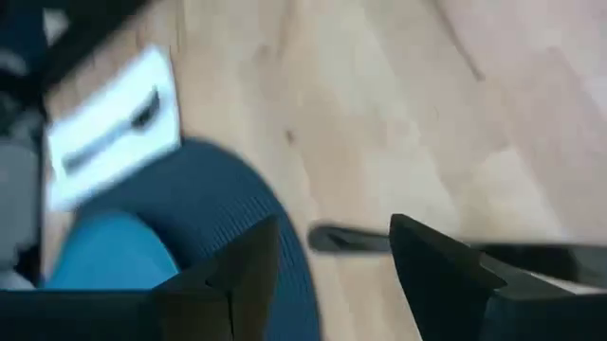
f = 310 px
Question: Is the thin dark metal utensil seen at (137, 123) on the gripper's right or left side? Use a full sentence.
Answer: With the gripper as reference, the thin dark metal utensil seen at (137, 123) sits to the left.

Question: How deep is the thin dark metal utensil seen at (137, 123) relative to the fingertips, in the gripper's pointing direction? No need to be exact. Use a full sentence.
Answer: The gripper's remaining advance to be level with the thin dark metal utensil seen at (137, 123) is 26cm.

